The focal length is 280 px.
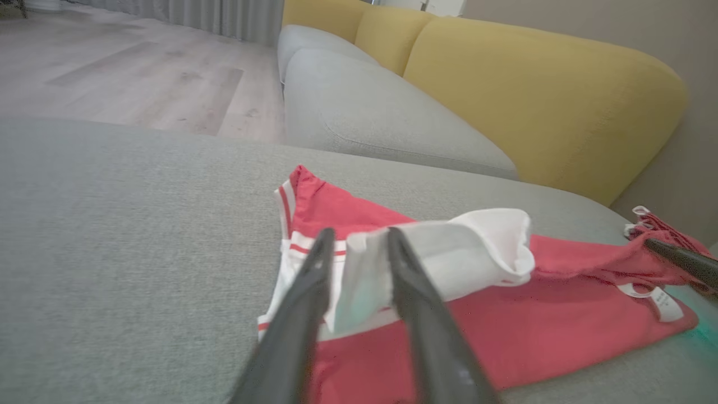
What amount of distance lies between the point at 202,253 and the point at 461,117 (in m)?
1.031

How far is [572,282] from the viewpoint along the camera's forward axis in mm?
245

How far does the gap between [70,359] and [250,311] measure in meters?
0.079

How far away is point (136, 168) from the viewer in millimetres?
228

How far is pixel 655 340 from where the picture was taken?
0.230 m

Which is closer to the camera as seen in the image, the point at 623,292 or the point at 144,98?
the point at 623,292

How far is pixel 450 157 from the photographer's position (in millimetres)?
627

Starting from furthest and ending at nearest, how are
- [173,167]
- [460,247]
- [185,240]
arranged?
[173,167] > [185,240] > [460,247]

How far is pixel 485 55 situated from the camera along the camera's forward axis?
923 millimetres

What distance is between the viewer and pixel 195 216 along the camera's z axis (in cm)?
19.9

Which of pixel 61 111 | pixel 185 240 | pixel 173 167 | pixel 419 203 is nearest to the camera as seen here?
pixel 185 240

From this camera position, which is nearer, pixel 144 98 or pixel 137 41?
pixel 144 98

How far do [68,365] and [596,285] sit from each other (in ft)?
1.239

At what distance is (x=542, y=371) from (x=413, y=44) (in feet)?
5.306

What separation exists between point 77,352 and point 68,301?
0.031 meters

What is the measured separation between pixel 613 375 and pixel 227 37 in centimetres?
355.6

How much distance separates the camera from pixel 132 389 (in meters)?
0.113

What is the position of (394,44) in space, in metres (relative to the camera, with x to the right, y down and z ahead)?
(0.205, -0.990, 1.577)

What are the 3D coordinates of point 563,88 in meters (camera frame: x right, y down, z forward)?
(0.513, -0.317, 0.670)

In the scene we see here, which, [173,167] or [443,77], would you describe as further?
[443,77]

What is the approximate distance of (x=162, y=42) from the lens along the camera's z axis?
1931mm

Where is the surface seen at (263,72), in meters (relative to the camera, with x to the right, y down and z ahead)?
(-0.694, -1.041, 1.995)

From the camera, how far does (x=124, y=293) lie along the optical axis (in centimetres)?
14.3
